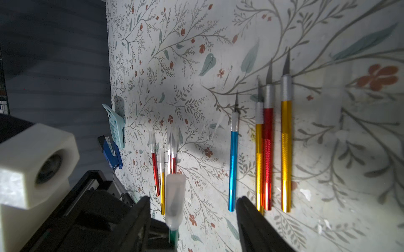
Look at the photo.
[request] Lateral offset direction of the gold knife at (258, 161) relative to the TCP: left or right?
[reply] right
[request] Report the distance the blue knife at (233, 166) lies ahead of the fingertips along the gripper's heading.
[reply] 7 cm
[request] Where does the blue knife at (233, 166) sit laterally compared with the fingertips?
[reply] right 4 cm
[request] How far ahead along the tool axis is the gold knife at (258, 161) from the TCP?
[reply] 5 cm
